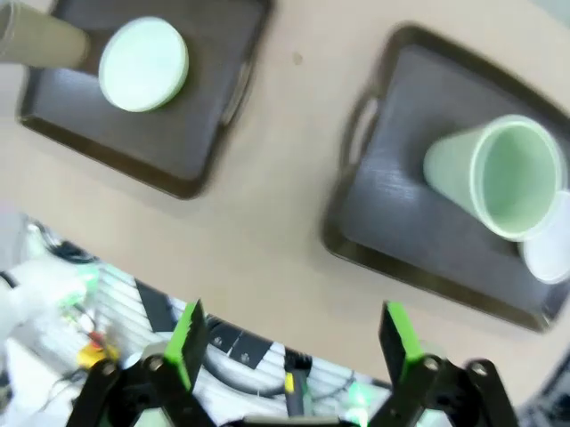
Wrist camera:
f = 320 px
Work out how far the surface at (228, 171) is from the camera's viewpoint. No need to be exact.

390 mm.

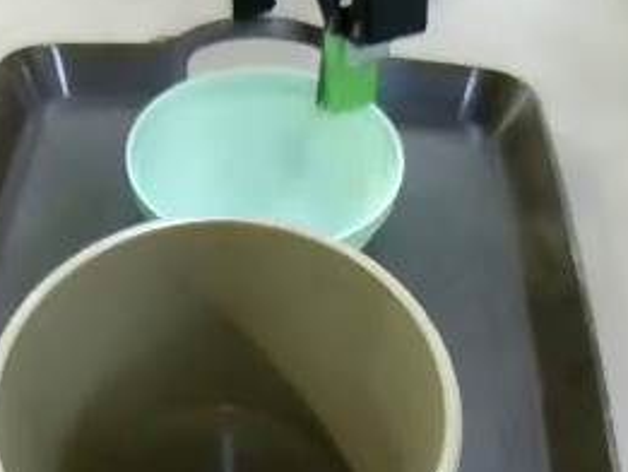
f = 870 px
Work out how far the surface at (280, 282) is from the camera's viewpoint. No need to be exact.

194 mm.

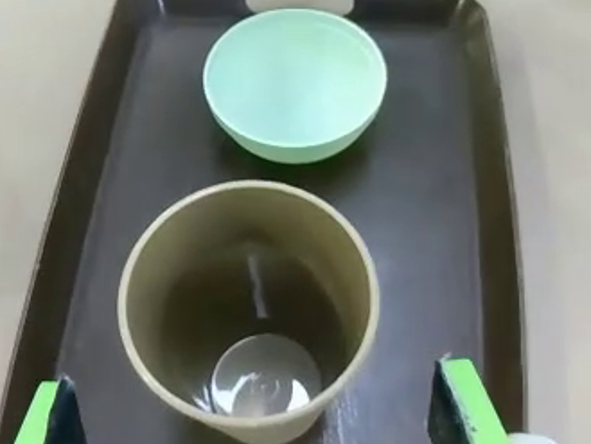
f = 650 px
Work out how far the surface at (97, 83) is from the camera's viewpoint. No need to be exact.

436 mm.

